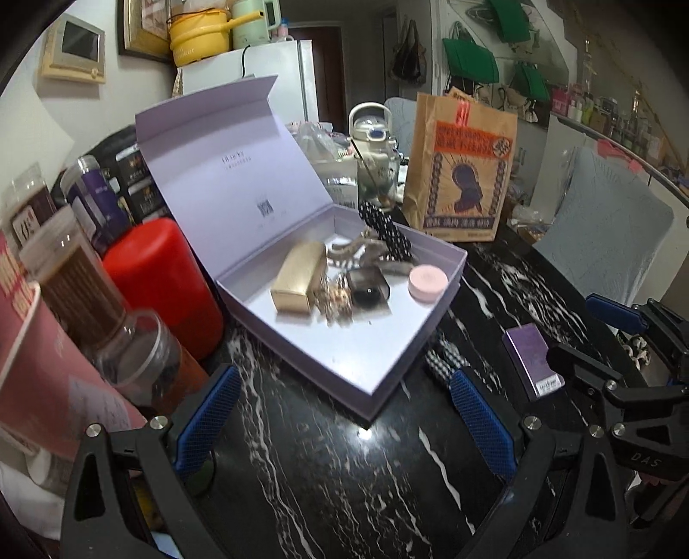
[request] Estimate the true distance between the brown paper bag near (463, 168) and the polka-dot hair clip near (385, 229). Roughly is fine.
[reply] Around 16 centimetres, point to point.
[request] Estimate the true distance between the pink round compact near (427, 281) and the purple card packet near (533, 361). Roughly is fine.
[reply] Around 16 centimetres, point to point.
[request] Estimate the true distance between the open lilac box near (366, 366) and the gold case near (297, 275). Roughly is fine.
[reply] Around 13 centimetres, point to point.
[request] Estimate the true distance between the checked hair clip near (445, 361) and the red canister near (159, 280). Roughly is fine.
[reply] Around 29 centimetres, point to point.
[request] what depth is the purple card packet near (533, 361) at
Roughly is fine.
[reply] Roughly 23 centimetres from the viewpoint.
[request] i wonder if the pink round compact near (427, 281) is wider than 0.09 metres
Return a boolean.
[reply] false
